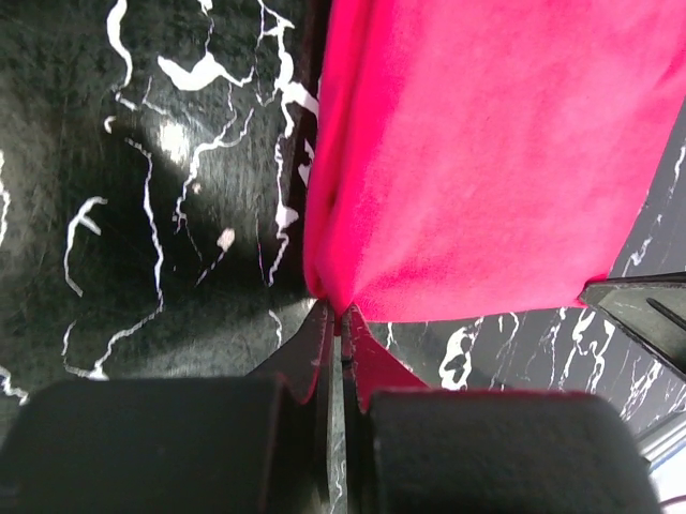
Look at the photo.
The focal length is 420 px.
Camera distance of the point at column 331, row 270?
13.1 centimetres.
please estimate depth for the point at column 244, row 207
13.1 centimetres.
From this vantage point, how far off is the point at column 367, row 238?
13.4 centimetres.
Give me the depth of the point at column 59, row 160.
10.1 centimetres.
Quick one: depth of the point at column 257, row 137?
12.5 centimetres.
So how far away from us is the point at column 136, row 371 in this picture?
13.1 centimetres.
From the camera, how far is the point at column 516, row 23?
14.4 centimetres.
